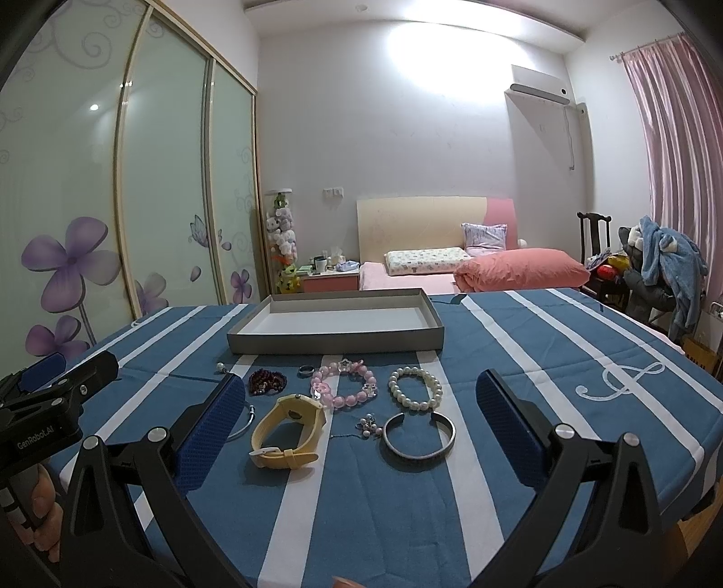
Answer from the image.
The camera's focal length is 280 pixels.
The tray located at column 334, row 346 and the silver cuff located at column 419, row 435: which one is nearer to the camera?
the silver cuff

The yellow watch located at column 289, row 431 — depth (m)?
0.243 m

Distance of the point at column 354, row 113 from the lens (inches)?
84.0 in

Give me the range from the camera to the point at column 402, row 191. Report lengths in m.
2.318 m

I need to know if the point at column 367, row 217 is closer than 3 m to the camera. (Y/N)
Y

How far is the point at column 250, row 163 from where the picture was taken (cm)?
214.4 cm

